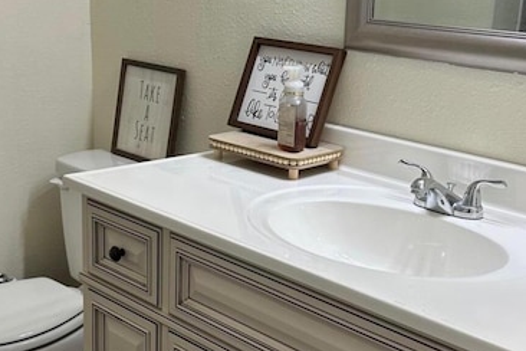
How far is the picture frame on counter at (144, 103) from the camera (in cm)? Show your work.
Edges: (153, 63), (142, 162)
Real size ≈ 27.1 cm
Size in the image = √((153 - 142)² + (162 - 63)²) = 100 px
Focal length ≈ 870 px
Depth = focal length × real size / size in the image = 870 × 27.1 / 100 = 235.8 cm
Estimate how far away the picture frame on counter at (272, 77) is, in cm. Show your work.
Edges: (301, 42), (271, 140)
Real size ≈ 23.3 cm
Size in the image = √((301 - 271)² + (140 - 42)²) = 102 px
Depth = focal length × real size / size in the image = 870 × 23.3 / 102 = 198.7 cm
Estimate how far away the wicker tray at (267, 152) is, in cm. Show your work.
Edges: (209, 146), (339, 165)
Real size ≈ 27.7 cm
Size in the image = √((339 - 209)² + (165 - 146)²) = 131 px
Depth = focal length × real size / size in the image = 870 × 27.7 / 131 = 184.0 cm
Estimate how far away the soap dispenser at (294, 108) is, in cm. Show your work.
Edges: (294, 64), (291, 152)
Real size ≈ 18.4 cm
Size in the image = √((294 - 291)² + (152 - 64)²) = 88 px
Depth = focal length × real size / size in the image = 870 × 18.4 / 88 = 181.9 cm
